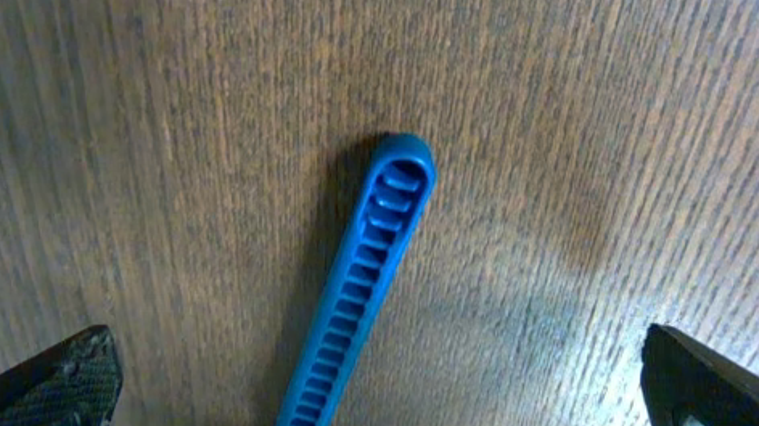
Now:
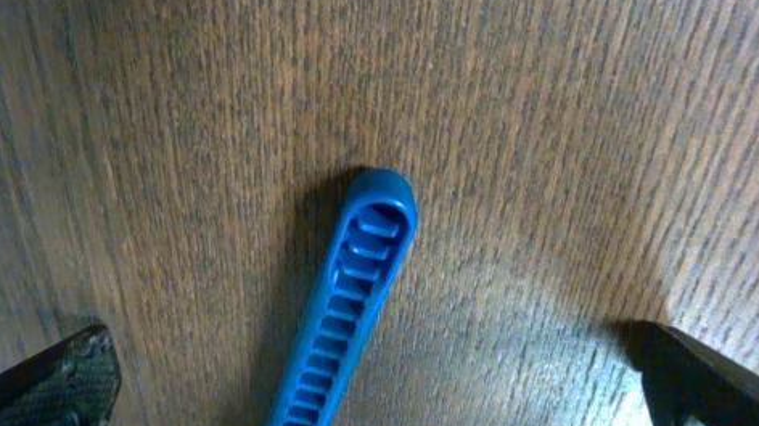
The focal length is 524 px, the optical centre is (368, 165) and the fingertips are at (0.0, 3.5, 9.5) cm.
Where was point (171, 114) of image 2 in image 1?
[222, 85]
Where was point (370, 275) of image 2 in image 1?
[393, 226]
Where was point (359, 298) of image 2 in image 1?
[383, 247]
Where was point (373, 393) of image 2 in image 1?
[392, 344]
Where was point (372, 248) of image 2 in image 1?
[395, 201]
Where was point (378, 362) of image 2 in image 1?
[397, 314]
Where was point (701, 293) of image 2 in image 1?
[690, 253]
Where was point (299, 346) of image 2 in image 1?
[329, 292]
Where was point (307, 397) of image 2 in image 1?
[334, 341]
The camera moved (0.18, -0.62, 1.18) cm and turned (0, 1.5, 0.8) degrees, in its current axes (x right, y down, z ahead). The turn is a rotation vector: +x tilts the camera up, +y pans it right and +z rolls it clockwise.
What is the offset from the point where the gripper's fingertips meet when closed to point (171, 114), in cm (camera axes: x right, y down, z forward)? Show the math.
Same point in image 1: (222, 85)
Lens distortion: small
Corrected for the turn = (222, 85) rotated by (0, -1.5, -0.8) degrees = (206, 87)
Disparity in x = 206 − 171 = 35 px
Pixels from centre = 206 − 368 = -162 px
Depth = (focal length × move right − pixels from centre × move ahead) / disparity = (524 × 0.18 − (-162) × 1.18) / 35 = (94.32 − (-191.16)) / 35 = 285.48 / 35 = 8.2 cm
Right of the camera = (x − centre x) × depth / focal length = (171 − 368) × 8.2 / 524 = -3.1 cm
Down from the camera = (y − centre y) × depth / focal length = (114 − 165) × 8.2 / 524 = -0.8 cm
Offset = (right, down, depth) − fingertips = (-3.1, -0.8, 8.2) − (0.0, 3.5, 9.5) = (-3.1, -4.3, -1.3) cm
Is that point where the fingertips would close? no
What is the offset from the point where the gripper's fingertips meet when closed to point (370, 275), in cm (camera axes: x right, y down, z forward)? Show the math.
Same point in image 1: (393, 226)
Lens distortion: small
Corrected for the turn = (393, 226) rotated by (0, -1.5, -0.8) degrees = (380, 226)
Disparity in y = 226 − 275 = -49 px
Pixels from centre = 226 − 165 = 61 px
Depth = (focal length × move down − pixels from centre × move ahead) / disparity = (524 × (-0.62) − 61 × 1.18) / (-49) = (-324.88 − 71.98) / (-49) = -396.86 / (-49) = 8.1 cm
Right of the camera = (x − centre x) × depth / focal length = (370 − 368) × 8.1 / 524 = 0.0 cm
Down from the camera = (y − centre y) × depth / focal length = (275 − 165) × 8.1 / 524 = 1.7 cm
Offset = (right, down, depth) − fingertips = (0.0, 1.7, 8.1) − (0.0, 3.5, 9.5) = (0.0, -1.8, -1.4) cm
Is that point where the fingertips would close? no
